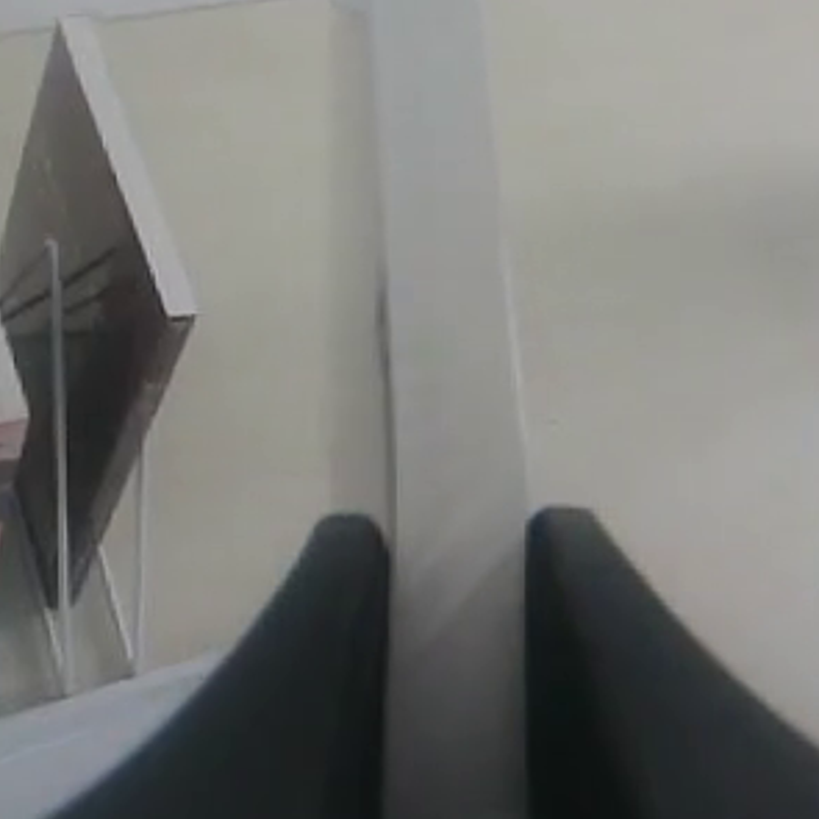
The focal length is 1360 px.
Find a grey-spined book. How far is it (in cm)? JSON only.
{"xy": [84, 195], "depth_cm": 50.7}
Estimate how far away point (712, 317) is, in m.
0.816
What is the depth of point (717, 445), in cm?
75.5
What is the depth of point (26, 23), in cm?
79.8
